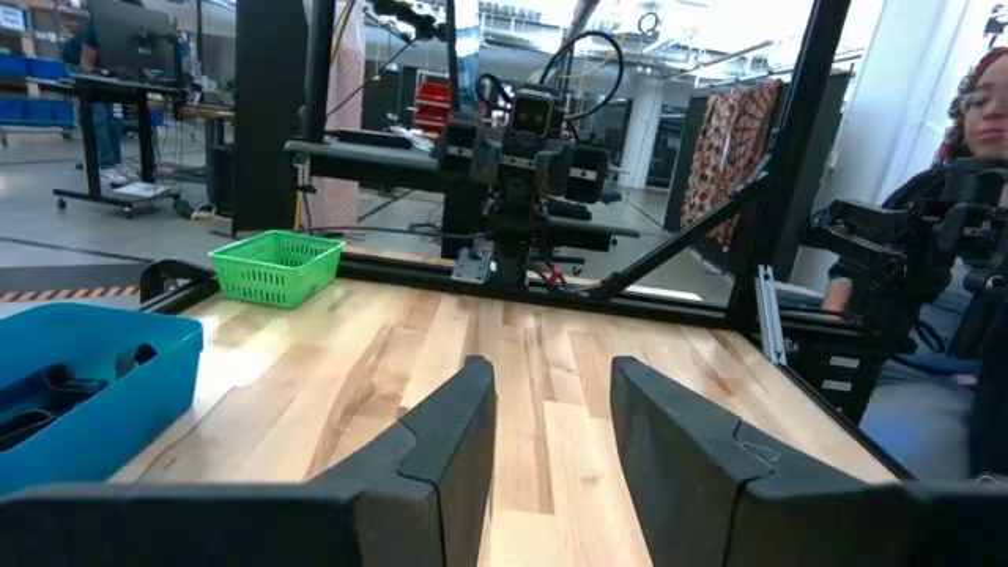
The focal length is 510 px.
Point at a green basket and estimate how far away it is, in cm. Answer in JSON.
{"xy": [274, 268], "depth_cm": 58.8}
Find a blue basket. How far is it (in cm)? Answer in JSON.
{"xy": [74, 336], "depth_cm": 39.9}
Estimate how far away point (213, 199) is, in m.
4.00
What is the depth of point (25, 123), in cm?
467.9
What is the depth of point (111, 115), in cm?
392.8
